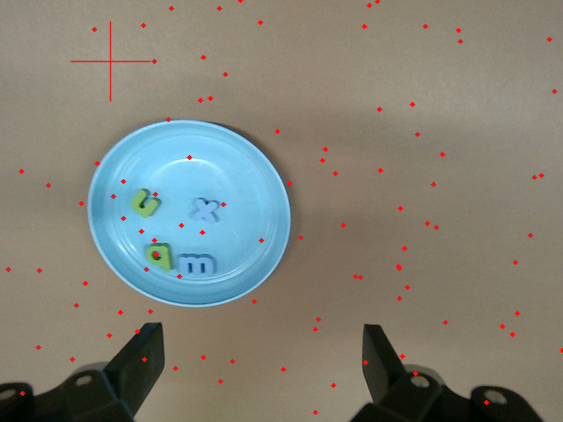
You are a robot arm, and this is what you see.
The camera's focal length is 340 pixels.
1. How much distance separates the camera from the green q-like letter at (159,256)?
377 mm
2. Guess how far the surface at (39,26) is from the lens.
300 mm
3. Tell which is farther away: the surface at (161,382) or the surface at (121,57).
the surface at (161,382)
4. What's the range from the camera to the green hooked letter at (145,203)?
355 mm
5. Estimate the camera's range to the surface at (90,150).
338 mm
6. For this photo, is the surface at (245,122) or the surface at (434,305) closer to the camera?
the surface at (245,122)
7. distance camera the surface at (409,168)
372 mm
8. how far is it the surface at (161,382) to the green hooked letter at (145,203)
245 mm
